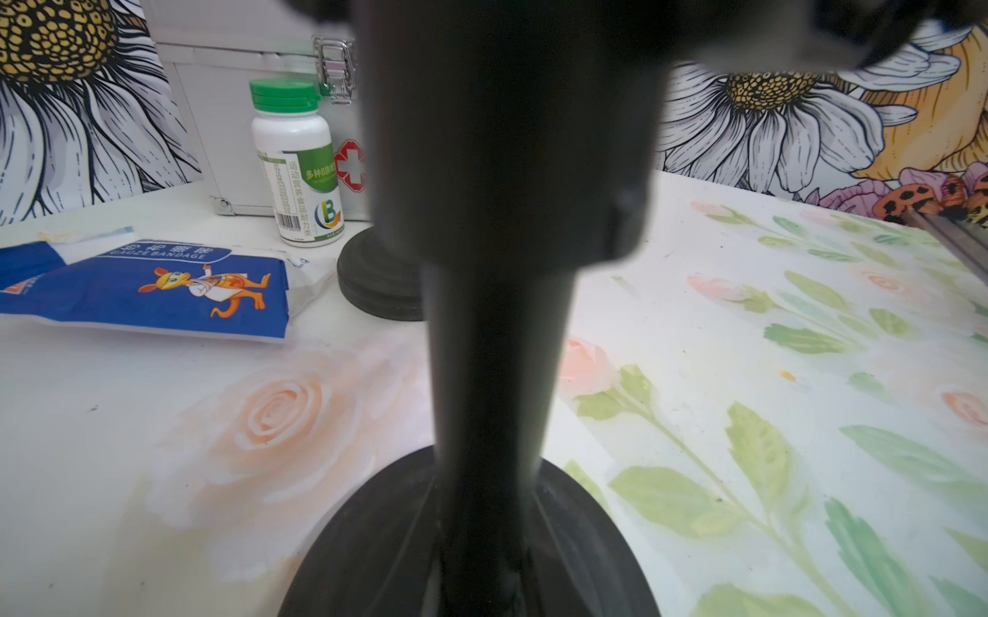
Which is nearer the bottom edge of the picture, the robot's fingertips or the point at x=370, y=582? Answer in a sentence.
The point at x=370, y=582 is closer to the bottom edge than the robot's fingertips.
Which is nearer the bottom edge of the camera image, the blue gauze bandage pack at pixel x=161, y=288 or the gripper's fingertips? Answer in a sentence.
The gripper's fingertips are closer to the bottom edge than the blue gauze bandage pack at pixel x=161, y=288.
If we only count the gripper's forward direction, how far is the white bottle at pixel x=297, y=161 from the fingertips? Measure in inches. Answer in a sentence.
Moving straight along its axis, the tool tip reaches the level of the white bottle at pixel x=297, y=161 after 7.8 inches.
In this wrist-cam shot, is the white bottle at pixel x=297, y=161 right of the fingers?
no
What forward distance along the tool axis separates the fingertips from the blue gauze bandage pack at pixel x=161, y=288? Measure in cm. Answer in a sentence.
Projected onto the approach axis, the distance from the fingertips to the blue gauze bandage pack at pixel x=161, y=288 comes to 9.7 centimetres.
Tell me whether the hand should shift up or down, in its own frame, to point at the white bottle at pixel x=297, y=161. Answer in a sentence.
In the gripper frame, the vertical direction toward the white bottle at pixel x=297, y=161 is up.
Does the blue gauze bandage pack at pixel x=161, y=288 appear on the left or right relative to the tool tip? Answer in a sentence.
Relative to my fingers, the blue gauze bandage pack at pixel x=161, y=288 is on my left.
